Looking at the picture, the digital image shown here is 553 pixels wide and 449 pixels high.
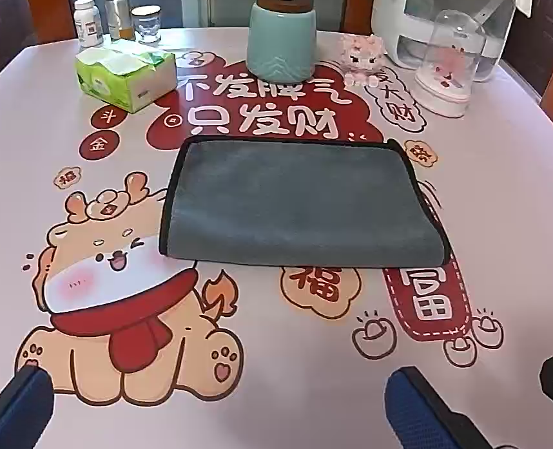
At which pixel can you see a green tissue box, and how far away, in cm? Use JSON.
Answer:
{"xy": [124, 79], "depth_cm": 48.8}

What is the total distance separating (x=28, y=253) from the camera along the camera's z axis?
36.5cm

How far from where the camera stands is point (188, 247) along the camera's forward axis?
1.186 feet

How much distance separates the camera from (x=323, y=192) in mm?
442

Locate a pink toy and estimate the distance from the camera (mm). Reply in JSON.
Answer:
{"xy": [359, 55], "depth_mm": 597}

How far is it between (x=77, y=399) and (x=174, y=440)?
91 mm

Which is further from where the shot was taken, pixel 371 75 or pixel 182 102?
pixel 371 75

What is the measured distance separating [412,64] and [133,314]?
0.664 meters

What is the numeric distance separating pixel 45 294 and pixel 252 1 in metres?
0.739

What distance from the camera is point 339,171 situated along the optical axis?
0.469 metres

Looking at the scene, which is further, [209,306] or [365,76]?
[365,76]

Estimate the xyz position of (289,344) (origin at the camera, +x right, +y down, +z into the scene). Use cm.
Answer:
(1.2, 10.3, 33.5)

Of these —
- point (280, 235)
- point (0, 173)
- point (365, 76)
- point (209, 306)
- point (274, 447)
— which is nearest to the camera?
point (274, 447)

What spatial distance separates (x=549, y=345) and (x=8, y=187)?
685 mm

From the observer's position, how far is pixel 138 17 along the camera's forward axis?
662 millimetres

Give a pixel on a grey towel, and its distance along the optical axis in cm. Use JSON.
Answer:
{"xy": [301, 202], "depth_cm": 42.7}

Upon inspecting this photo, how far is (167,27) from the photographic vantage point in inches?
31.10

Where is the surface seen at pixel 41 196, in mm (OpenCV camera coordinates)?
(-280, -39, 418)

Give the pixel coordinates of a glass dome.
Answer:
[450, 68]

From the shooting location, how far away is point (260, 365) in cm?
31.9

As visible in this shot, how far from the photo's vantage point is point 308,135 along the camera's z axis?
52.8cm

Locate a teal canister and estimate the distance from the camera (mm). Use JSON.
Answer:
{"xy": [280, 37], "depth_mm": 547}
